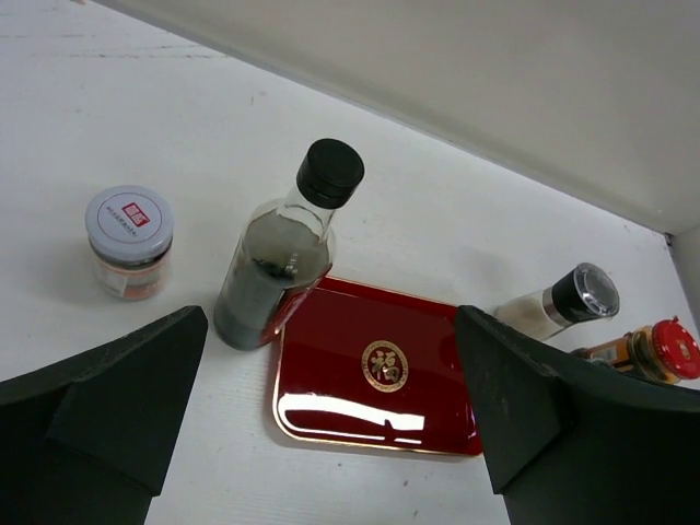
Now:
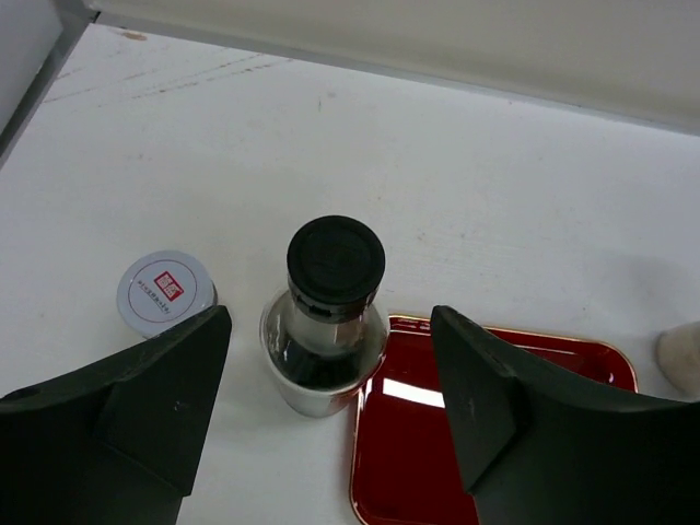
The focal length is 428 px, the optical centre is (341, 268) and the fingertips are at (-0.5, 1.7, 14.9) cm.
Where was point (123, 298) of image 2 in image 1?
[92, 219]
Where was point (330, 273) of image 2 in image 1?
[332, 172]
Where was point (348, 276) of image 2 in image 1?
[347, 174]
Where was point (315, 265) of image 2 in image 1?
[323, 165]
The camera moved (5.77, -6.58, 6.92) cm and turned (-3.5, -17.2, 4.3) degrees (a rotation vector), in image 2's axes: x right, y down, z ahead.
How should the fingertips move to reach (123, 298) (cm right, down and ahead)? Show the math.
Same point in image 1: (92, 219)
Lens distortion: small
Without the rotation = (92, 219) rotated by (3.5, 17.2, -4.3) degrees = (238, 212)
Shift in x = 238 − 123 = 115 px
Pixels from centre = 238 − 341 = -103 px
Depth = (focal length × move right − pixels from centre × move ahead) ÷ shift = (428 × 5.77 − (-103) × 6.92) ÷ 115 = (2469.56 − (-712.76)) ÷ 115 = 3182.32 ÷ 115 = 27.7 cm
Right of the camera ≈ -14.3 cm
Down from the camera ≈ 1.9 cm
Offset = (right, down, depth) − fingertips = (-14.3, 1.9, 27.7) − (-0.5, 1.7, 14.9) = (-13.8, 0.2, 12.8) cm
Between the fingers? no
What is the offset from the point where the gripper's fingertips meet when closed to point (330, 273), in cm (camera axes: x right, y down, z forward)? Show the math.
Same point in image 1: (332, 172)
Lens distortion: small
Without the rotation = (332, 172) rotated by (3.5, 17.2, -4.3) degrees = (456, 136)
Shift in y = 136 − 273 = -137 px
Pixels from centre = 136 − 268 = -132 px
Depth = (focal length × move down − pixels from centre × move ahead) ÷ shift = (428 × (-6.58) − (-132) × 6.92) ÷ (-137) = (-2816.24 − (-913.44)) ÷ (-137) = -1902.8 ÷ (-137) = 13.9 cm
Right of the camera = (x − centre x) × depth ÷ focal length = (330 − 341) × 13.9 ÷ 428 = -0.4 cm
Down from the camera = (y − centre y) × depth ÷ focal length = (273 − 268) × 13.9 ÷ 428 = 0.2 cm
Offset = (right, down, depth) − fingertips = (-0.4, 0.2, 13.9) − (-0.5, 1.7, 14.9) = (0.1, -1.5, -1.0) cm
Between the fingers? maybe
